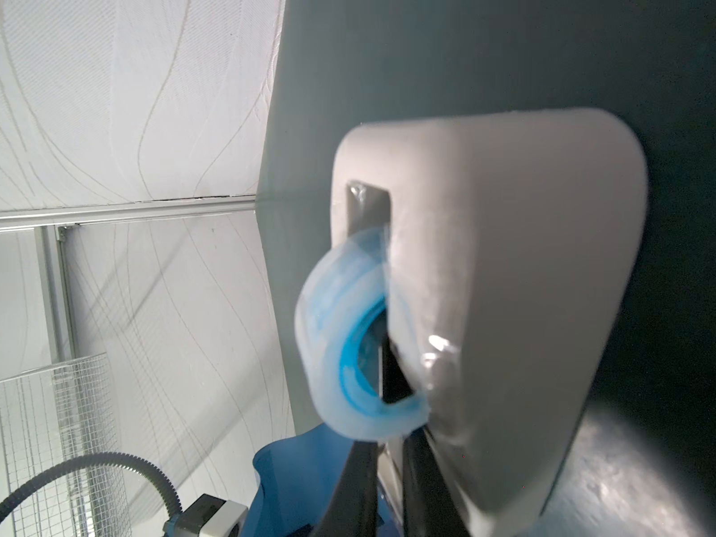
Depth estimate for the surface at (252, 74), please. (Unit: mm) Around 377 millimetres.
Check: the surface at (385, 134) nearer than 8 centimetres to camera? Yes
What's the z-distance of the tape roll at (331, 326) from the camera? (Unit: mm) Maybe 61 millimetres.
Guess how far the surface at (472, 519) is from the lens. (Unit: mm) Approximately 82 millimetres.
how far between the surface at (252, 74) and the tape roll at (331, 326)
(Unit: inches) Somewhere around 16.3 inches.
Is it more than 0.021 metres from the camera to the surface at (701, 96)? Yes
